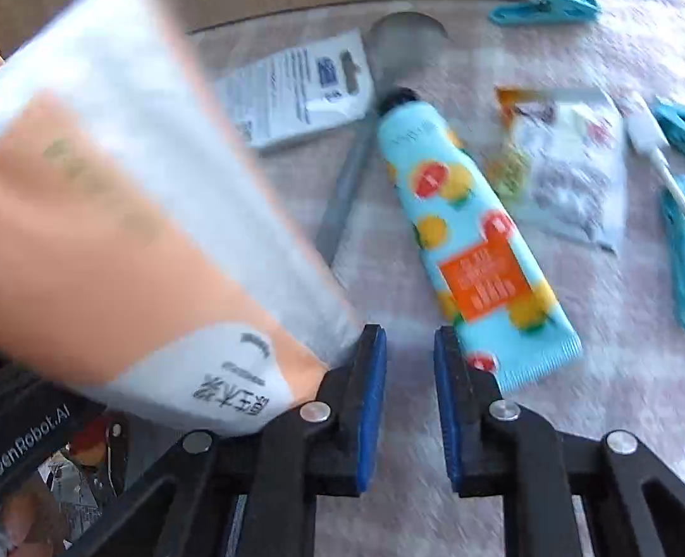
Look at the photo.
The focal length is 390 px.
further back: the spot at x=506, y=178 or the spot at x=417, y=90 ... The spot at x=417, y=90
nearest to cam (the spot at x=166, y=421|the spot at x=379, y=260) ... The spot at x=166, y=421
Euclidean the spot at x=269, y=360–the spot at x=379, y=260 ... 0.07 m
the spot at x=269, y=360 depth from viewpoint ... 0.08 m
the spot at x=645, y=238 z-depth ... 0.11 m
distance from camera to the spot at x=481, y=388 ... 0.09 m
